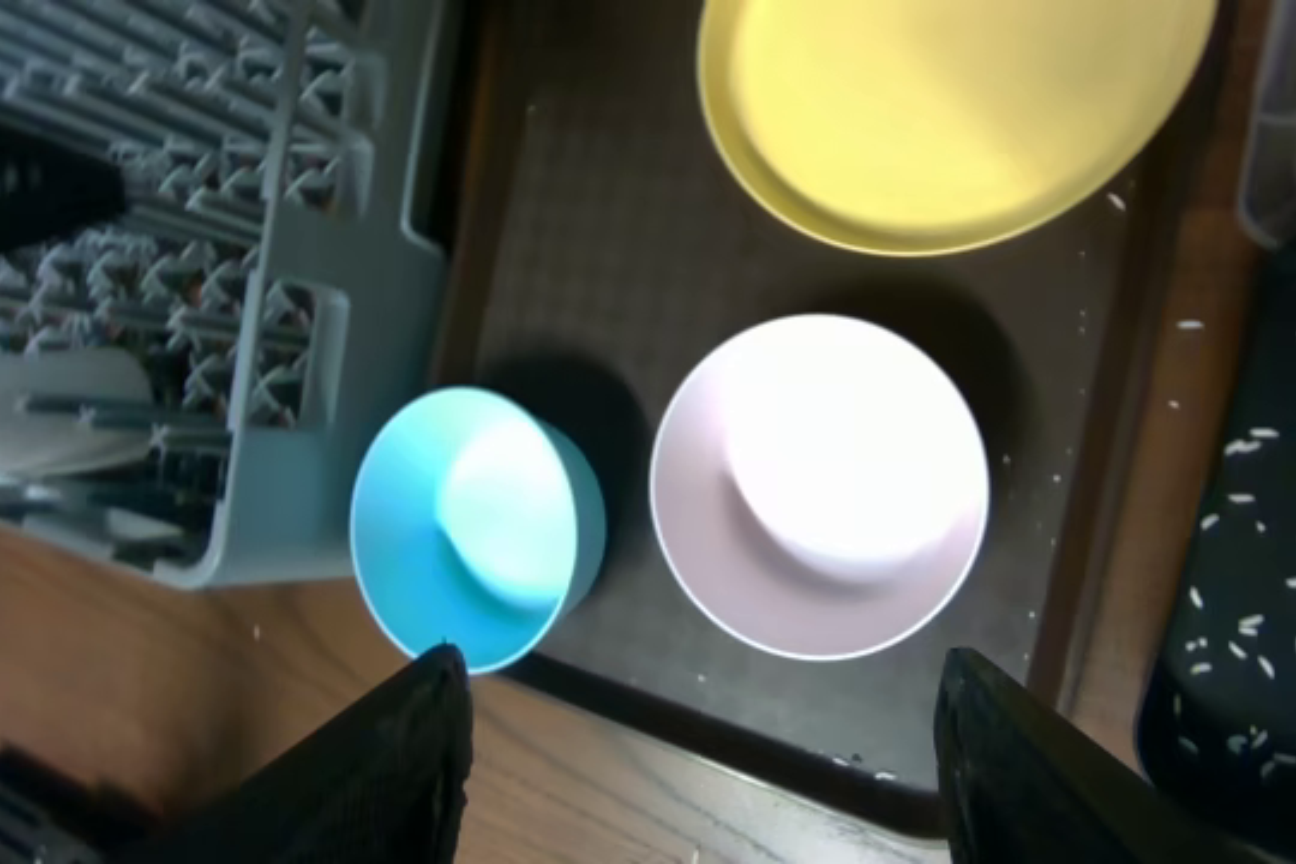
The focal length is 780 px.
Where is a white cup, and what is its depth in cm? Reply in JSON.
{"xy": [6, 442], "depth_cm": 38.8}
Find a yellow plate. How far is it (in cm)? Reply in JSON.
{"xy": [922, 121], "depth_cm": 30.5}
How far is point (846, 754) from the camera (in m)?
0.31
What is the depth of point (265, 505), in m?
0.33
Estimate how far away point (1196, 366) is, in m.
0.27
